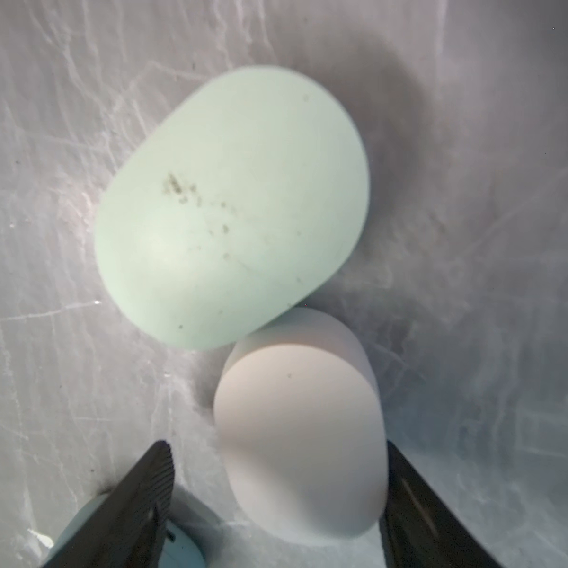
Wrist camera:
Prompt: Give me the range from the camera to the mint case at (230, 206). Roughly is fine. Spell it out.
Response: fifty-eight millimetres

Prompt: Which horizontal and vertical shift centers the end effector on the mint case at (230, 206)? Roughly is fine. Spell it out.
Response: left by seven millimetres / up by seventy-two millimetres

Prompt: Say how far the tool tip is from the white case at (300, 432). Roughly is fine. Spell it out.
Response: twenty-seven millimetres

